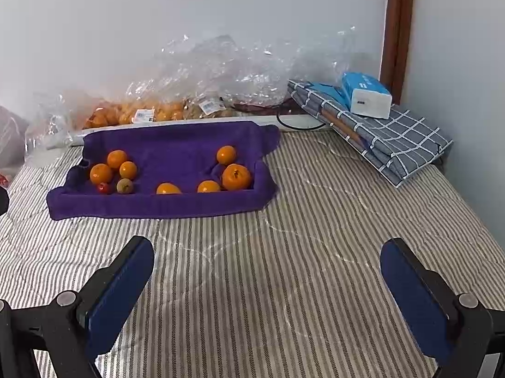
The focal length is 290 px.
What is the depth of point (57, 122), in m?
0.48
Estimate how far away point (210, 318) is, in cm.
26.8
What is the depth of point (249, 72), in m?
0.64
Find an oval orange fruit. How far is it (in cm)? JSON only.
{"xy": [237, 177], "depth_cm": 40.4}
